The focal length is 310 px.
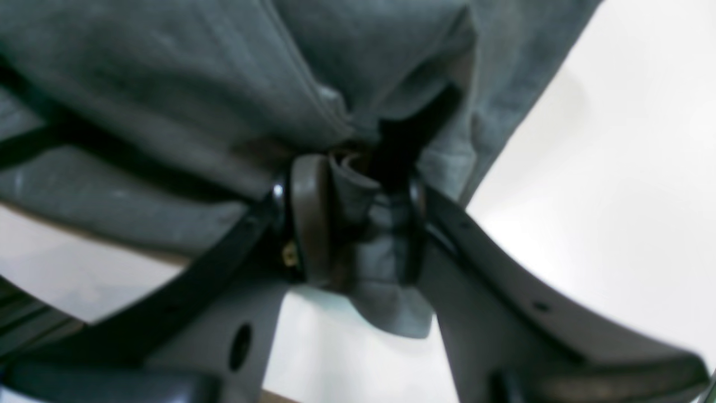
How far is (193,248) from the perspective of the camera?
0.369 feet

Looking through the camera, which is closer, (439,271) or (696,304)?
(439,271)

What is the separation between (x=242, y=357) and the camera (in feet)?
0.230

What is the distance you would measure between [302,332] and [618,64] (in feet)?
0.566

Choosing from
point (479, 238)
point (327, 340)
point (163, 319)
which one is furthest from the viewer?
point (327, 340)

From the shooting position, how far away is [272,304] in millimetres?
87

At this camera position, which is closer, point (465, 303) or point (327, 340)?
point (465, 303)

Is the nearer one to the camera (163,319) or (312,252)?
(163,319)

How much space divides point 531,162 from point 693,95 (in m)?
0.080

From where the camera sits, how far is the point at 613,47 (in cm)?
12.9

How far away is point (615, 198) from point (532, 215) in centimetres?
3.7

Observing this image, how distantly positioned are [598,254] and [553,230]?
0.077ft

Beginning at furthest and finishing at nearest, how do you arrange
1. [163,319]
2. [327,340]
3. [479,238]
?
[327,340], [479,238], [163,319]

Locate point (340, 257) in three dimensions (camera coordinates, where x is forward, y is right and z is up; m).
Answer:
(0.103, -0.006, -0.019)

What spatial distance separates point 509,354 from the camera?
0.184 ft

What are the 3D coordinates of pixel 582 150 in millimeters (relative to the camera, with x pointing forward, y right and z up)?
(128, 94, 21)

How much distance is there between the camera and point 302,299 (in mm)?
122

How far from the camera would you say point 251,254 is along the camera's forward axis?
0.243ft

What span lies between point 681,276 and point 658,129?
6.6cm

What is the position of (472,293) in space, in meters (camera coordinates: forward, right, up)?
(0.066, 0.024, -0.020)

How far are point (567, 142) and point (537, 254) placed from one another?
4.8 centimetres

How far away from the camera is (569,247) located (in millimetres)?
128

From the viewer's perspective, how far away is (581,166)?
128 mm
